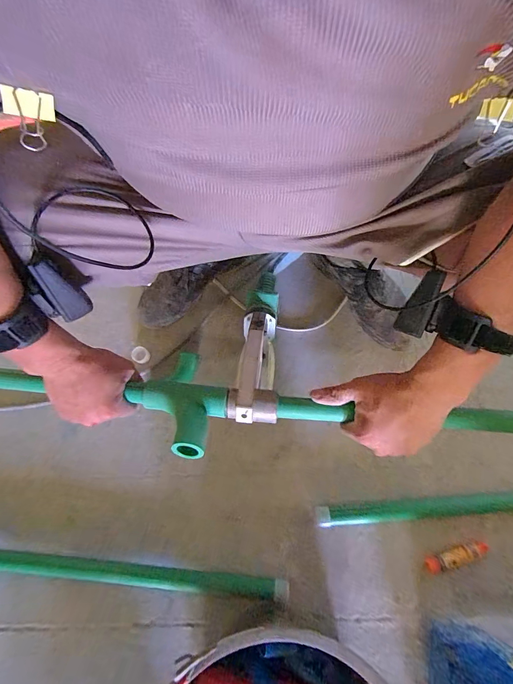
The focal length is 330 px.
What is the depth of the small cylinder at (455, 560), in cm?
50.5
